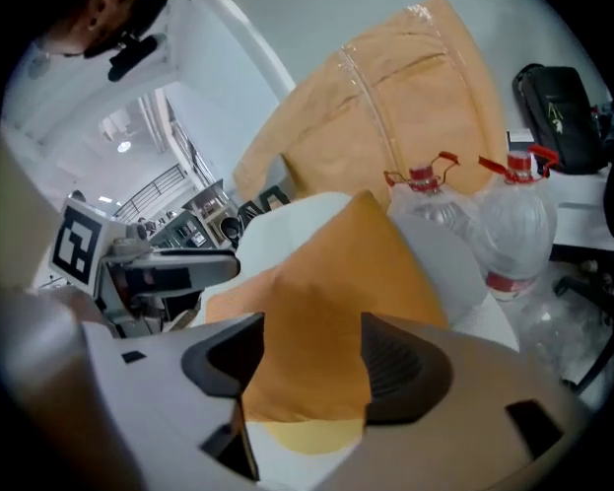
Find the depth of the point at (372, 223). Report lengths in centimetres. Roughly 22.1 cm.
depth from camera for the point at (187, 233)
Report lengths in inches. Approximately 77.8 in.
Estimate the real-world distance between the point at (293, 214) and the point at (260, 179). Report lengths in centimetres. approx 99.8 cm
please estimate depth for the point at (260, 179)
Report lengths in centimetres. Close to 119.5 cm.
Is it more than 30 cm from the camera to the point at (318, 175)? Yep
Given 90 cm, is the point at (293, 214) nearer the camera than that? Yep
